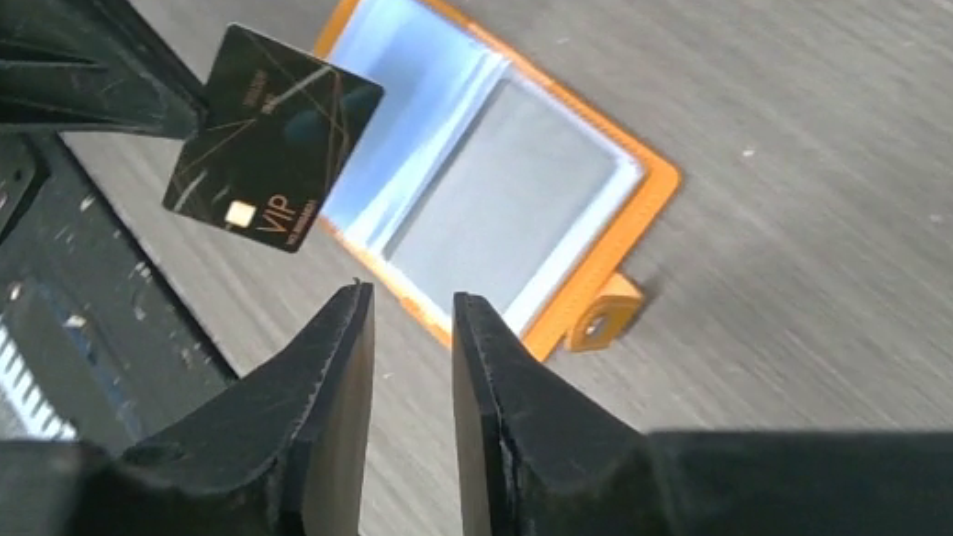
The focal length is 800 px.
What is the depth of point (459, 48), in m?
0.305
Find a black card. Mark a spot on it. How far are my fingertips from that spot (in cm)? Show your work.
Where the fingertips would meet: at (404, 304), depth ≈ 14.9 cm
Black card: at (289, 109), depth ≈ 25.9 cm
Forward = object depth − fingertip depth = 25.9 − 14.9 = 11.0 cm
Right of the fingertips ≈ -4.0 cm
Down from the fingertips ≈ -5.1 cm
Distance = √(forward² + right² + down²) = √(11.0² + (-4.0)² + (-5.1)²) = 12.8 cm
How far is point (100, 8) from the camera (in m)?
0.237
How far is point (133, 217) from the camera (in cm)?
40.1
